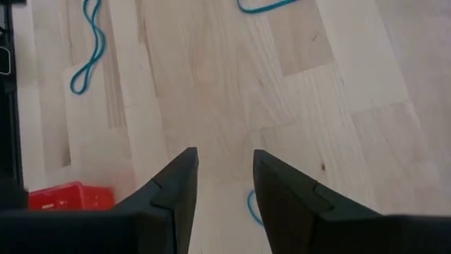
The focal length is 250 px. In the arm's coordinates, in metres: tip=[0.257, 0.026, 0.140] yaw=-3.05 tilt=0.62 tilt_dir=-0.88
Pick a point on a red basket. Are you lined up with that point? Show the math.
Red basket: at (72, 195)
Where the gripper would land, going straight down: (270, 153)
Error right in the image ≈ -0.187 m
Error up in the image ≈ -0.042 m
Image right, in the arm's axes = (cos(yaw), sin(yaw)) = (cos(-3.05), sin(-3.05)) = (-0.996, -0.091)
Image up, in the arm's axes = (-sin(yaw), cos(yaw)) = (0.091, -0.996)
Move = error right × image right + error up × image up = -0.187 × (-0.996, -0.091) + (-0.042) × (0.091, -0.996) = (0.182, 0.059) m
Goal = tip + move = (0.257, 0.026) + (0.182, 0.059) = (0.439, 0.085) m
Distance to move = √(0.182² + 0.059²) = 0.191 m
Lined up (within 0.02 m)? 0.191 ≥ 0.02, so no
